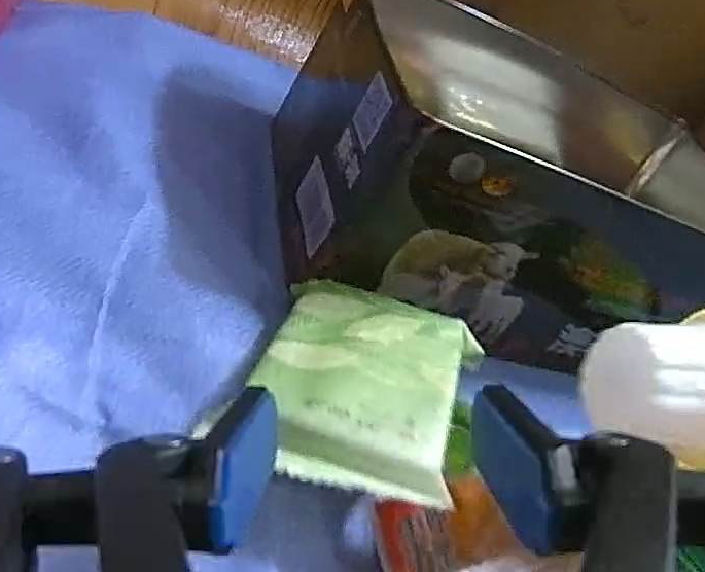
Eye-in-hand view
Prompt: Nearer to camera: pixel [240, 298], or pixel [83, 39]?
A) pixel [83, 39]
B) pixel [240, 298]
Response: B

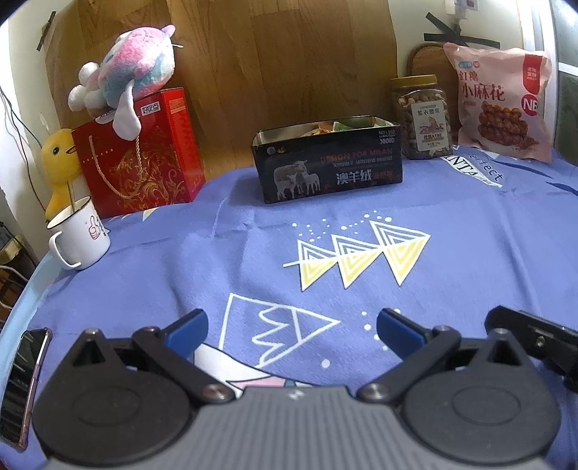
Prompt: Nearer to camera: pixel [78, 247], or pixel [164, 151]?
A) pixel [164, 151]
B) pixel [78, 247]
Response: B

